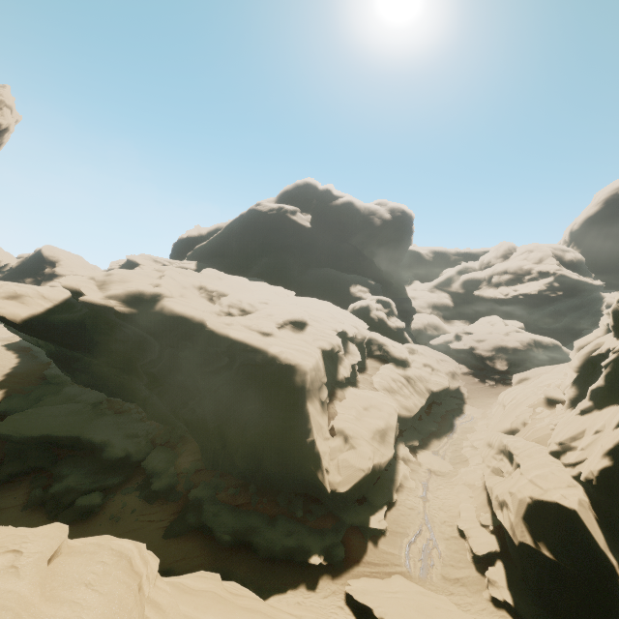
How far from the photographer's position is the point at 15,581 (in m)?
4.47

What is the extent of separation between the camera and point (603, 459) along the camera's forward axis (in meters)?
13.9

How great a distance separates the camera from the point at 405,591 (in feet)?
48.7

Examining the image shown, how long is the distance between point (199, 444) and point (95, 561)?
17302mm

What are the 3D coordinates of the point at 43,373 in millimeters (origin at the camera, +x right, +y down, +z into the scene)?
(-37505, 9053, 43562)

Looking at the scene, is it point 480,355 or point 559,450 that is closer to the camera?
point 559,450

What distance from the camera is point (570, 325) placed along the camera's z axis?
75.9m

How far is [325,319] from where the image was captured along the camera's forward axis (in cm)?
3067

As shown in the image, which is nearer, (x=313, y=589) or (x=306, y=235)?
(x=313, y=589)

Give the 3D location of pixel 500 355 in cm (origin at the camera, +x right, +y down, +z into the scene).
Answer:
(2814, 677, 4559)

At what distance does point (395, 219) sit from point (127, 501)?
6919cm

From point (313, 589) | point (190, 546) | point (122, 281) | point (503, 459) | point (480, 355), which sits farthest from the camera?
point (480, 355)

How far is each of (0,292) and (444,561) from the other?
37.4 m

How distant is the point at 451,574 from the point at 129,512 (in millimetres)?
19890

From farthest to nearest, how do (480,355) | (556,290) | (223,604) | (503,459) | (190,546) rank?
(556,290) > (480,355) > (503,459) > (190,546) > (223,604)

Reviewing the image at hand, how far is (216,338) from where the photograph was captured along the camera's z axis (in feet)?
78.6

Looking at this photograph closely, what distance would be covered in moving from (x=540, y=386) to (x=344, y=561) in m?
22.5

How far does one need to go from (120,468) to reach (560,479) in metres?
29.9

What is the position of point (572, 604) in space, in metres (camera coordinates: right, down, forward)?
(11.16, 12.56, 13.16)

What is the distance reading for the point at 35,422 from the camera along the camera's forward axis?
28.1 m

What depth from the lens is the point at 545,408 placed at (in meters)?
24.1

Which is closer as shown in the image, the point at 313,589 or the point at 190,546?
the point at 313,589

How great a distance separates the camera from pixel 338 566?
15.8 m
